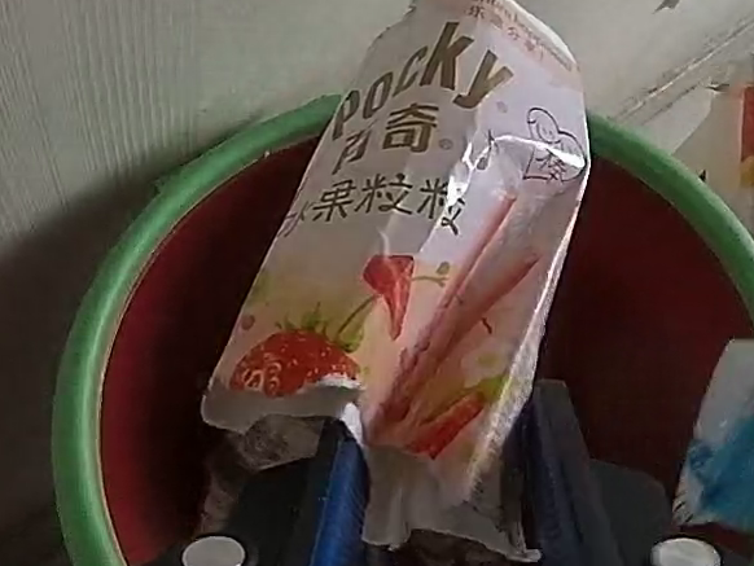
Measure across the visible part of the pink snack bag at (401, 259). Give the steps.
Real size ≈ 4.2 cm
Opposite edges: (273, 241), (555, 282)
Apparent size = √((555 − 273)² + (282 − 241)²) = 285 px
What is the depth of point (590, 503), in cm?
8.7
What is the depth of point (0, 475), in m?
0.39
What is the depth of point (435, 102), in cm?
12.5
